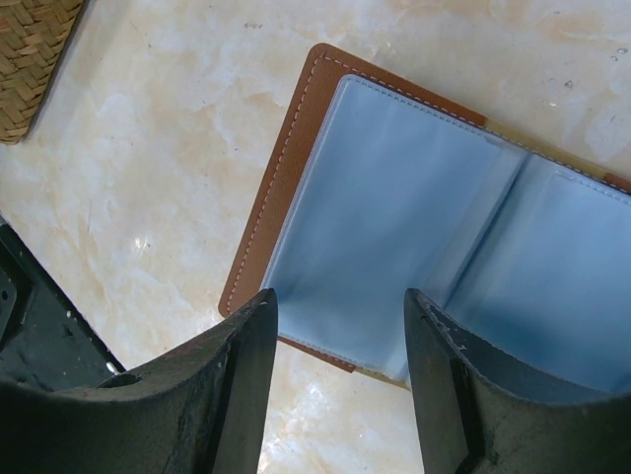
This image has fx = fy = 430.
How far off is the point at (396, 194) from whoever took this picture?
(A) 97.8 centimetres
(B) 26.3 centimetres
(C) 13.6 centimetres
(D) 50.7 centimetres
C
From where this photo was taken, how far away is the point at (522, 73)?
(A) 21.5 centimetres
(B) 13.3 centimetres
B
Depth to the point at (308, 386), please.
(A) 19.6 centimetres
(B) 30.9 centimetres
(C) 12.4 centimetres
A
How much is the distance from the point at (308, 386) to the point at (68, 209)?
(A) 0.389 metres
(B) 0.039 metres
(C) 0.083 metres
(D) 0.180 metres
D
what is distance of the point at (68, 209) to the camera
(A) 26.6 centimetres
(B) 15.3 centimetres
A
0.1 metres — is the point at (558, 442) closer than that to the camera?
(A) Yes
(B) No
A
